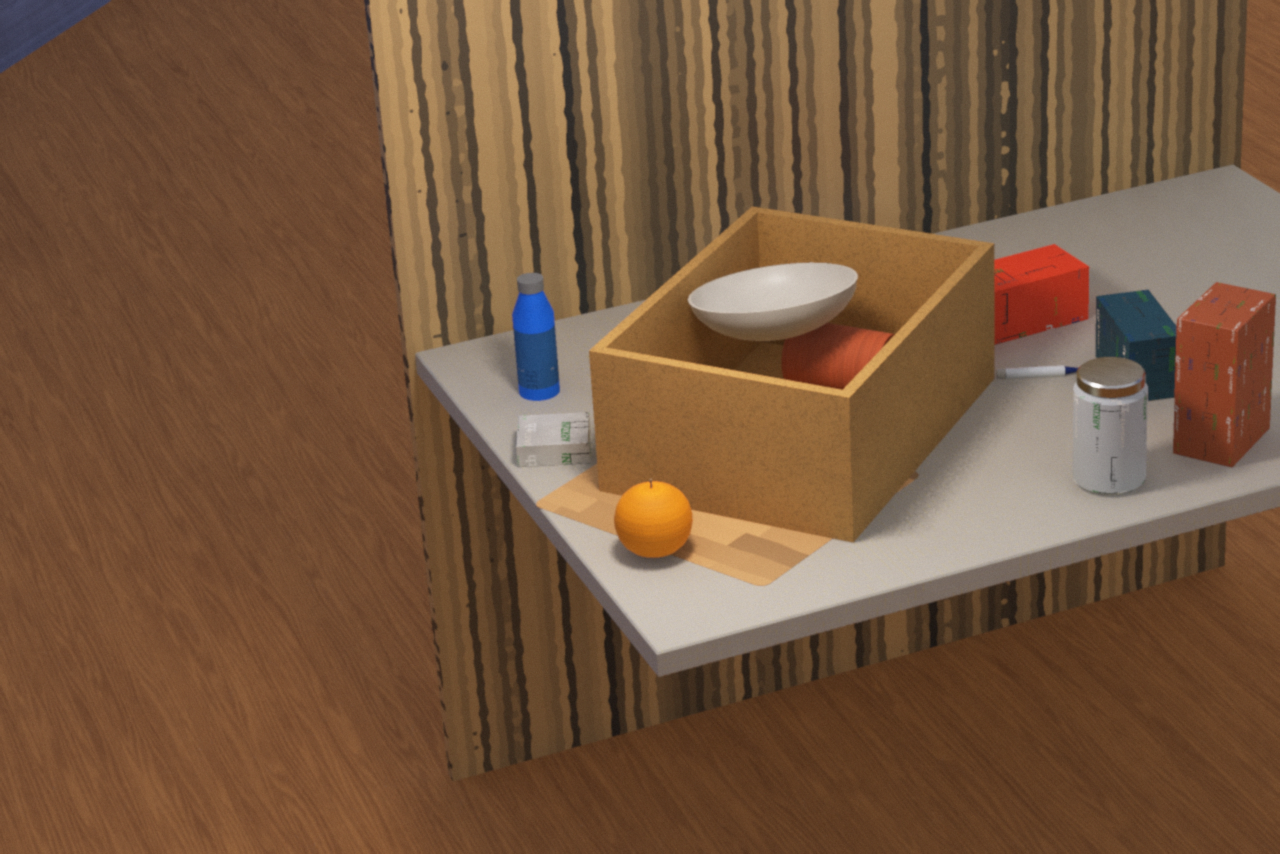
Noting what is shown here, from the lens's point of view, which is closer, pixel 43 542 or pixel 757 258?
pixel 757 258

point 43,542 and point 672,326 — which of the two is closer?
point 672,326

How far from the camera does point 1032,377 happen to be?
3.34 meters

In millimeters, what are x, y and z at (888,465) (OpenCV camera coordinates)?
(263, 41, 3084)

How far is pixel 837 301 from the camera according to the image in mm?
3146

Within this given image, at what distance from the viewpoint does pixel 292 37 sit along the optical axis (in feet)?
20.64

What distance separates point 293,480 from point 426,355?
109.1cm

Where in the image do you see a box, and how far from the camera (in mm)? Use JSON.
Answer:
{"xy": [1223, 374], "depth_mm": 3081}

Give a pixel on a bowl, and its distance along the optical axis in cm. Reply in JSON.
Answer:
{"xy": [771, 290], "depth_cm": 328.8}

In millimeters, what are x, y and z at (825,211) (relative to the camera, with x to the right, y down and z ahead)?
(231, -268, 3629)

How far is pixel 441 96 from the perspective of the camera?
336.2 cm

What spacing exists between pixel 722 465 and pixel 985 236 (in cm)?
76.6

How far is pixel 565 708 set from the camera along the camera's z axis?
379.5 cm

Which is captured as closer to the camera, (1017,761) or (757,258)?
(757,258)

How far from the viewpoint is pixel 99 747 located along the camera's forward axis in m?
3.89

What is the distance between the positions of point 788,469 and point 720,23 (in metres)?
0.68

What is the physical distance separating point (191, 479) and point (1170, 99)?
5.467 ft

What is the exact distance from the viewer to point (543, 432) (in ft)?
10.60

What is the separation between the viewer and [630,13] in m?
3.41
